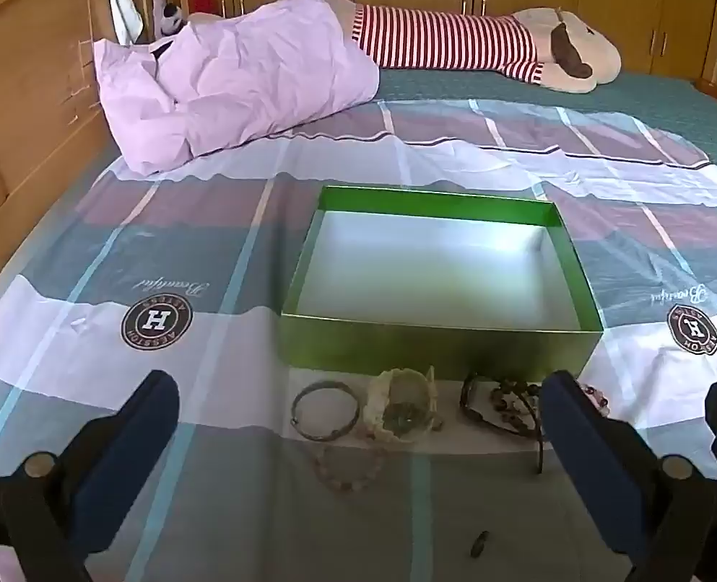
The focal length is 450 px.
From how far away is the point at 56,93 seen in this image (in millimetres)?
536

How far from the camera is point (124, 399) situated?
0.37 meters

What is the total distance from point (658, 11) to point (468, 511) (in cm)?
177.8

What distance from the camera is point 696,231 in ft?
1.85

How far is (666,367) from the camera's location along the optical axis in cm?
39.2

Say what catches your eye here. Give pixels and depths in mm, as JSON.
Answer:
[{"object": "bedspread", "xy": [227, 546], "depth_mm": 284}, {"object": "lilac pillow", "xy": [241, 84], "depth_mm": 705}, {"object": "green box", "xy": [440, 350], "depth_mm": 371}, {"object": "red-and-white striped plush toy", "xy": [450, 37], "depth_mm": 1058}, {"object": "sheet", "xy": [227, 510], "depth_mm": 306}]

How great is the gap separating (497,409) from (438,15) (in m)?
1.14

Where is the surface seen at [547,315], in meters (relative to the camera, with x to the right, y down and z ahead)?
(0.206, 0.030, 0.455)

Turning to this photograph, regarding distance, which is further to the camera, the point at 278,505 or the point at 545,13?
the point at 545,13

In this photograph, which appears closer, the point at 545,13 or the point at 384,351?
the point at 384,351

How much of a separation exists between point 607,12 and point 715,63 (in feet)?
1.91

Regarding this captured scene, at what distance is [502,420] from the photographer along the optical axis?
36.8 centimetres

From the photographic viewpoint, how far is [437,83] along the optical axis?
3.360ft

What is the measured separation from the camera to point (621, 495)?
71 millimetres

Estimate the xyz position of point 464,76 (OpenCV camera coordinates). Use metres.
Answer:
(0.289, -0.573, 1.072)

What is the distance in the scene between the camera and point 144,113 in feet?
2.07

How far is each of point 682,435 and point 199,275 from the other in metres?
0.55

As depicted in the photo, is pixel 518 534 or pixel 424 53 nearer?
pixel 518 534
